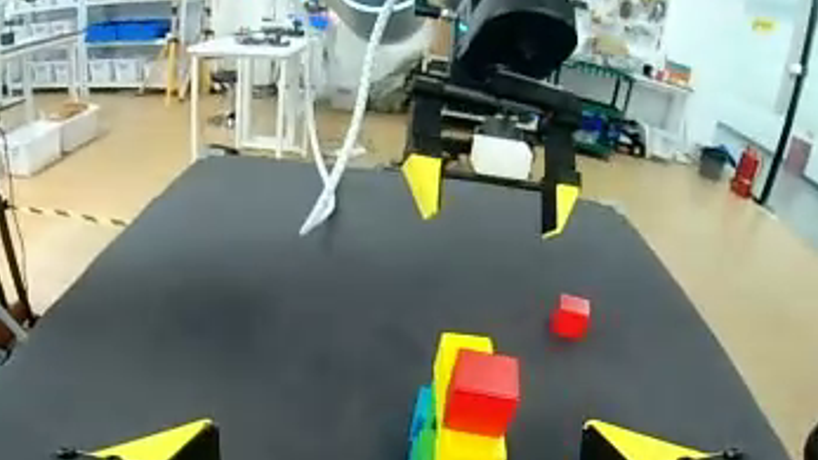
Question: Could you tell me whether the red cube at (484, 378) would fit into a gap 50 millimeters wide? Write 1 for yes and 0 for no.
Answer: 1

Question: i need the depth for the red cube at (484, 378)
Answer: 8.8 inches

